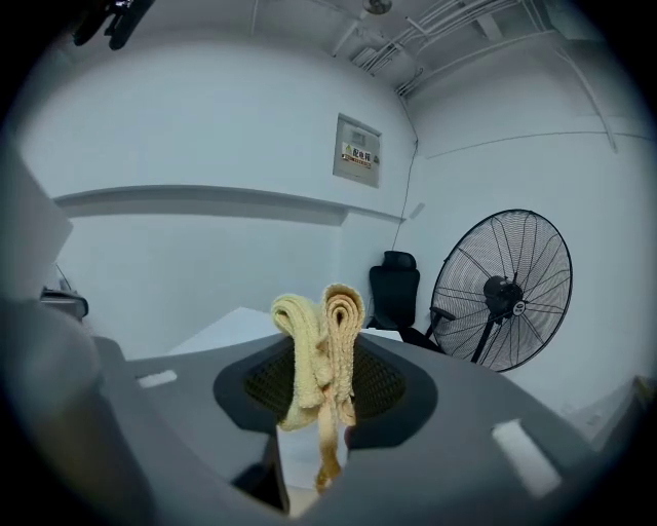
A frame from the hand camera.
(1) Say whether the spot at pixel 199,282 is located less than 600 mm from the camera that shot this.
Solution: Nope
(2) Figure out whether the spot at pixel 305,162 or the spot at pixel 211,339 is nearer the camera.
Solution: The spot at pixel 211,339
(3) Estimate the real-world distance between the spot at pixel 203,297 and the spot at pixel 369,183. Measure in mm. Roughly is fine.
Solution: 1556 mm
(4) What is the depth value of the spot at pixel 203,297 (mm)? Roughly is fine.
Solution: 926 mm
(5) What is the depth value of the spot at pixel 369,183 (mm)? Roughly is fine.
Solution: 1203 mm
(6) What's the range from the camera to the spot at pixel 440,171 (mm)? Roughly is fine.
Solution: 1111 mm
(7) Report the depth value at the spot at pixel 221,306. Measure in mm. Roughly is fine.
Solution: 988 mm
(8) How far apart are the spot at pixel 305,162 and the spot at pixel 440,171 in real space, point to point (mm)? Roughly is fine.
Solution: 1189 mm
